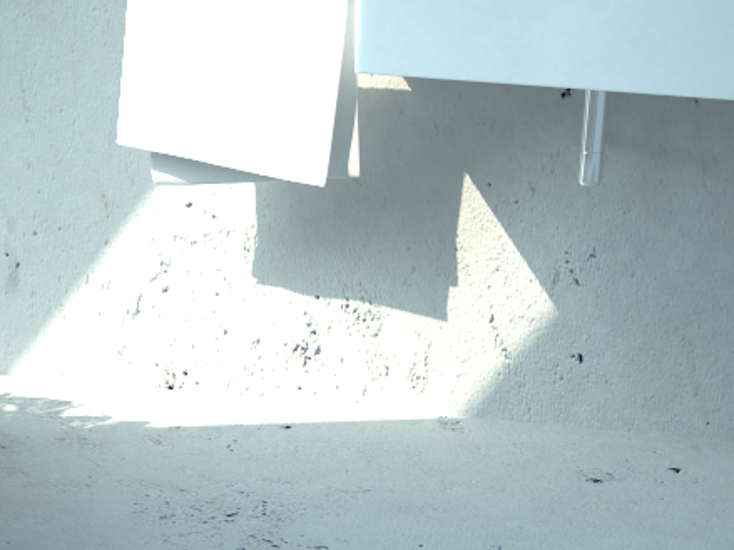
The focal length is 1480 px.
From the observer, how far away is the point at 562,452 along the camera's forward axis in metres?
2.79

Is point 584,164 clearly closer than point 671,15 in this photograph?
No

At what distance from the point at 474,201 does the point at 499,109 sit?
0.18 meters

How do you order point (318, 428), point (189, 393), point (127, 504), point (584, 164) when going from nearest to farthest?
point (127, 504) < point (584, 164) < point (318, 428) < point (189, 393)

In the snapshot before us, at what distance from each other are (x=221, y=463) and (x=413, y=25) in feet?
2.72

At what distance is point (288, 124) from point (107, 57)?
0.47 meters

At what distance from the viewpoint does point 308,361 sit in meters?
3.05

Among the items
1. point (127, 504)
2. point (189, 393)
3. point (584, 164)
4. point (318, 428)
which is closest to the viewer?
point (127, 504)

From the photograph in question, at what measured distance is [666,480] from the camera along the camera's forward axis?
264cm

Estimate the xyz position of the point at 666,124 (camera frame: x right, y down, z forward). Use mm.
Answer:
(573, -288, 2837)

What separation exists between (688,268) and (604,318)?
0.63 ft

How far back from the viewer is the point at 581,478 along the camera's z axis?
263cm

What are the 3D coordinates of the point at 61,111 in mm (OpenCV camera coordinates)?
(-607, -323, 3063)

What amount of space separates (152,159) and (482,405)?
2.64ft

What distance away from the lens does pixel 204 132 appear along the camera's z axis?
2.80 metres

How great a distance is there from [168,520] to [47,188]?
1.00 meters

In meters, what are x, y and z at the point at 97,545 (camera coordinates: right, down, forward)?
(-0.40, 0.40, 2.22)

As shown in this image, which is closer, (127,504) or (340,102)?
(127,504)

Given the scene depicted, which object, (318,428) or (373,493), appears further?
(318,428)

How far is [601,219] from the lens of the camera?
114 inches

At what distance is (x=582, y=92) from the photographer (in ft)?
9.37

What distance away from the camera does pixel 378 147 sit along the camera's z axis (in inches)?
116

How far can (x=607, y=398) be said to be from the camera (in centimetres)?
295
